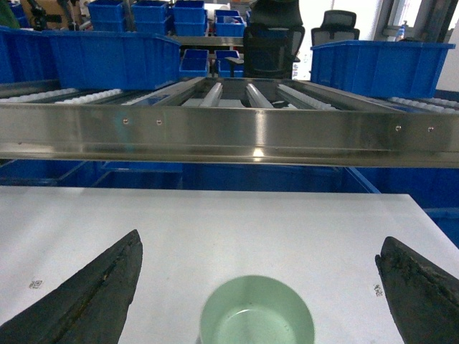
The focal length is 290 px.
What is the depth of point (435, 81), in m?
0.977
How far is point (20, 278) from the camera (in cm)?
39.7
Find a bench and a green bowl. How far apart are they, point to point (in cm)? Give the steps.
Bench: at (214, 223), depth ≈ 51.3 cm
Green bowl: at (256, 321), depth ≈ 34.4 cm
Gap in the image plane ≈ 11.0 cm
Depth gap = 51.3 - 34.4 = 16.9 cm
Total distance = √(gap in the image plane² + depth gap²) = √(11.0² + 16.9²) = 20.2 cm
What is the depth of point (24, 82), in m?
0.879
